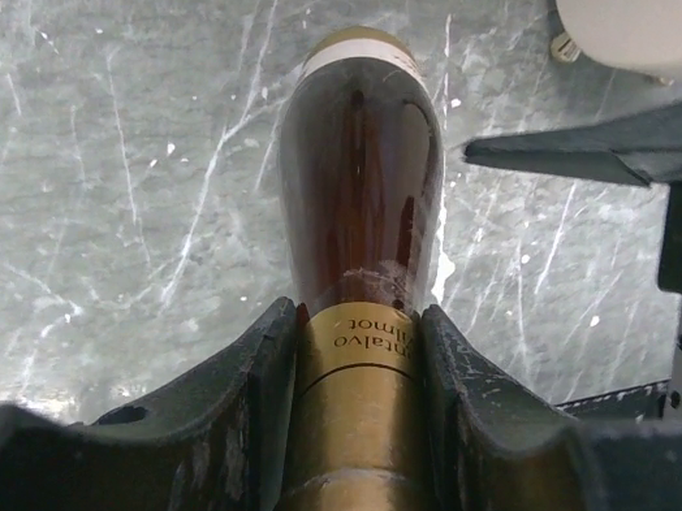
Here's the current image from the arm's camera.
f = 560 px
> How far off is the spot at (x=657, y=20) from whoever took this picture in inches?
12.9 in.
> What is the distance between the spot at (x=313, y=263) and the spot at (x=241, y=471), measured point to point in inches?
2.8 in.
> From where this photo was taken, how far away is the spot at (x=241, y=471) in inches?
3.4 in.
> Work out whether the spot at (x=592, y=142) or the spot at (x=436, y=449) is the more distant one.
The spot at (x=592, y=142).
> What depth does the camera see the spot at (x=313, y=263) at in inches?
5.9 in.
> Could you estimate how far the spot at (x=259, y=120) is from the camera in inches?
14.0 in.
